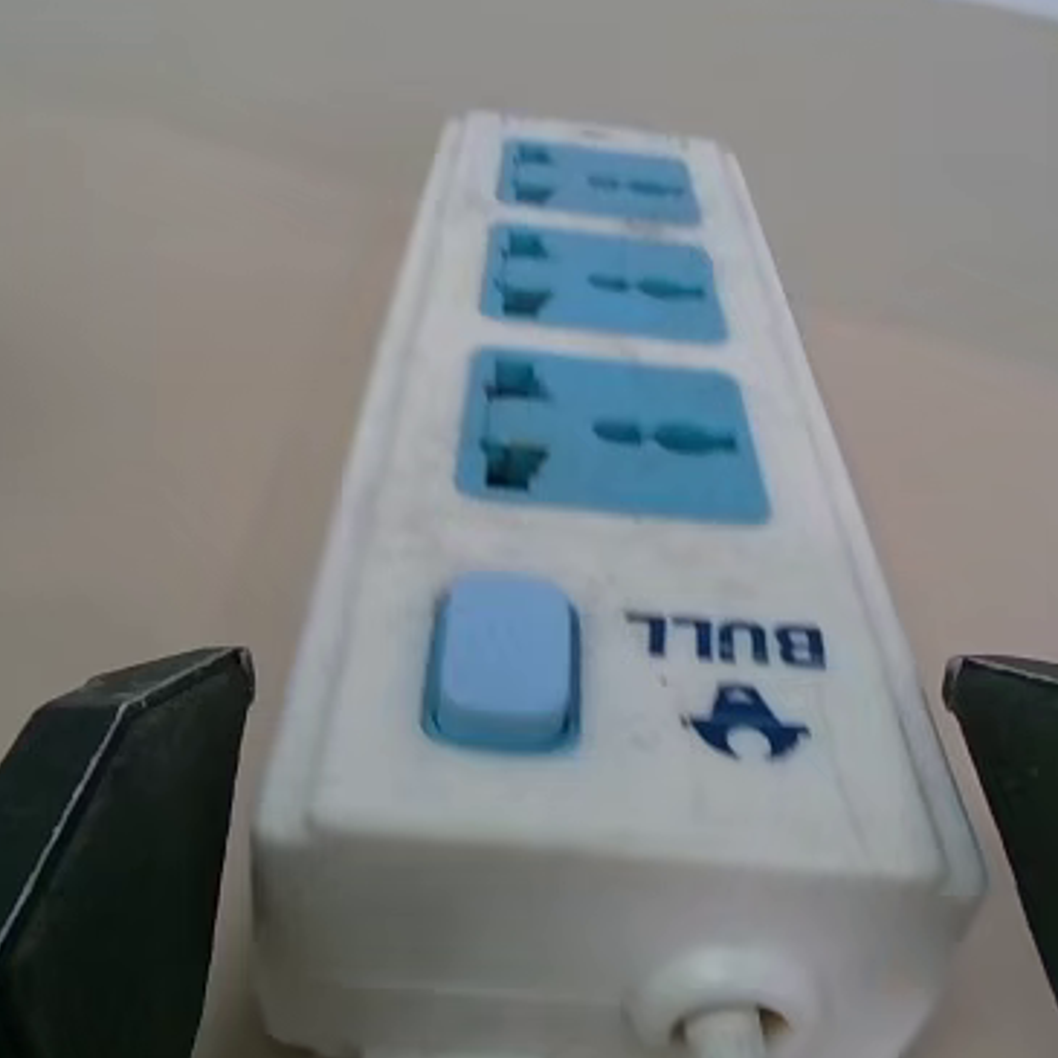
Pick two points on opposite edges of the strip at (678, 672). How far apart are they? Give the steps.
Physical size ≈ 5.8 cm
Edge pixels: (319, 577), (938, 741)
Size in pixels = √((938 − 319)² + (741 − 577)²) = 640 px
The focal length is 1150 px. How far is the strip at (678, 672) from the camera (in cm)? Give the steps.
Depth = focal length × physical size ÷ size in pixels = 1150 × 5.8 ÷ 640 = 10.4 cm
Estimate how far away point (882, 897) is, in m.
0.089
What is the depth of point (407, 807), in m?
0.087
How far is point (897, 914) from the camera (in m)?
0.091
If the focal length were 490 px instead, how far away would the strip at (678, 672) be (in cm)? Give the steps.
Depth = focal length × physical size ÷ size in pixels = 490 × 5.8 ÷ 640 = 4.4 cm
